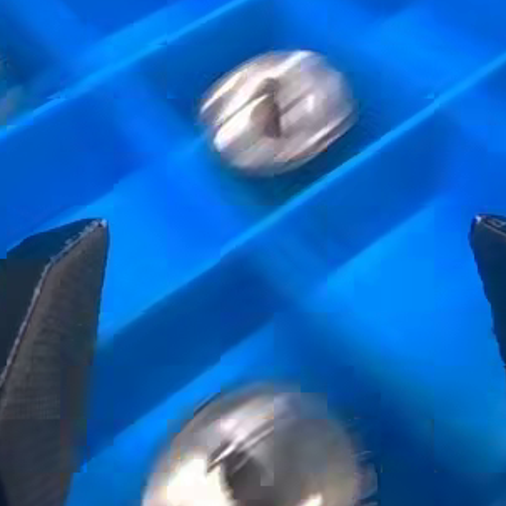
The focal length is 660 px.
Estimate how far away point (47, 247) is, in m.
0.085
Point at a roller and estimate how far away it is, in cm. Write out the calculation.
Position in the image: (259, 488)
Edges: (146, 480), (374, 480)
Apparent size = 374 - 146 = 228 px
Physical size ≈ 3.8 cm
Depth = focal length × physical size / apparent size = 660 × 3.8 / 228 = 11.0 cm
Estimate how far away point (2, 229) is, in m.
0.157
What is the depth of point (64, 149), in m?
0.156
